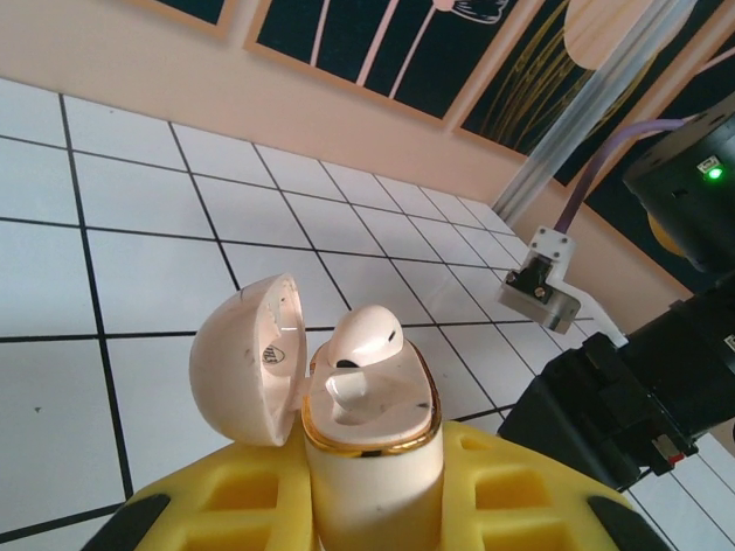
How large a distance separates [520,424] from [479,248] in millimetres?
479

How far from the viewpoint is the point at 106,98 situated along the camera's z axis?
1.493 ft

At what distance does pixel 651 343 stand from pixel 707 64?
68.8cm

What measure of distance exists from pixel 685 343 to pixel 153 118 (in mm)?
503

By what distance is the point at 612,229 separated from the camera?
0.78 metres

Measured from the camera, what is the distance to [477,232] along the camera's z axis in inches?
29.07

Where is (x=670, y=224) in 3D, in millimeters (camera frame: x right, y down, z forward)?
(141, -24, 214)

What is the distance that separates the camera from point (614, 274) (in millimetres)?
770

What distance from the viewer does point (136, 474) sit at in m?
0.22

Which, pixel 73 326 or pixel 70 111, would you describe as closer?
pixel 73 326

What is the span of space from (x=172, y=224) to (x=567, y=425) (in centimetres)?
31.7

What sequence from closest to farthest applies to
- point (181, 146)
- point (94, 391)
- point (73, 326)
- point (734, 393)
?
point (734, 393) → point (94, 391) → point (73, 326) → point (181, 146)

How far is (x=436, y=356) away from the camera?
0.42 m

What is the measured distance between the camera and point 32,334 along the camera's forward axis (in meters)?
0.24

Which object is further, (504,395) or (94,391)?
(504,395)

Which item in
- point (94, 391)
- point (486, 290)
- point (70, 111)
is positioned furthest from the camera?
point (486, 290)

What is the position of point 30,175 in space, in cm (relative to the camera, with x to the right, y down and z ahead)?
(-24.6, -7.3, 33.2)

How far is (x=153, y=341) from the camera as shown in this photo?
0.28 m

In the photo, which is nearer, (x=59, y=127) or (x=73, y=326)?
(x=73, y=326)

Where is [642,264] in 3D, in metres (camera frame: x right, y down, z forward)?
(0.442, -0.018, 0.741)

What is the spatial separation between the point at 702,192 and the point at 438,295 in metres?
0.33

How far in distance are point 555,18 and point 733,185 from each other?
0.58m

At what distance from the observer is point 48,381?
23.1cm
